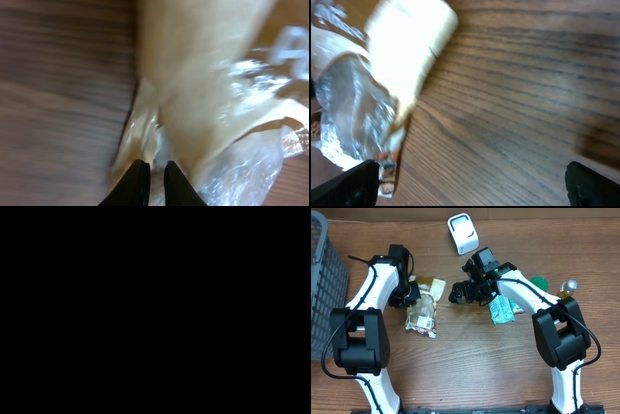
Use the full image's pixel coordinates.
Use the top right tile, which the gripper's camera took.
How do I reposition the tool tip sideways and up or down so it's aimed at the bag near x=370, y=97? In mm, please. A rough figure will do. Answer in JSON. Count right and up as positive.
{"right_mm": -89, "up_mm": 10}
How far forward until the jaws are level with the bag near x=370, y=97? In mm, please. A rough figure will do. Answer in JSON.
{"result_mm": 70}
